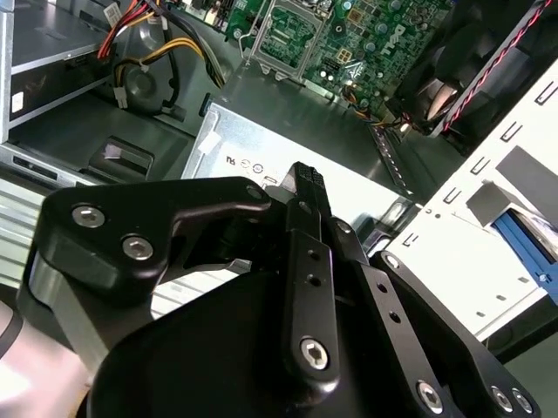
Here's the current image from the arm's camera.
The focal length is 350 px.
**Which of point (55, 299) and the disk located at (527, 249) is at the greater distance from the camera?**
the disk located at (527, 249)

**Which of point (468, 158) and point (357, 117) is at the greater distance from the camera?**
point (357, 117)

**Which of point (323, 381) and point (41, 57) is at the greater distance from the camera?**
point (41, 57)

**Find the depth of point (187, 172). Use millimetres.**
218mm

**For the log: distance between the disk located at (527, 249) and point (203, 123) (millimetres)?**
311mm

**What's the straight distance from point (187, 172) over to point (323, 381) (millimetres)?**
180mm

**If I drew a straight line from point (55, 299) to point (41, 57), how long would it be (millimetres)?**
213mm

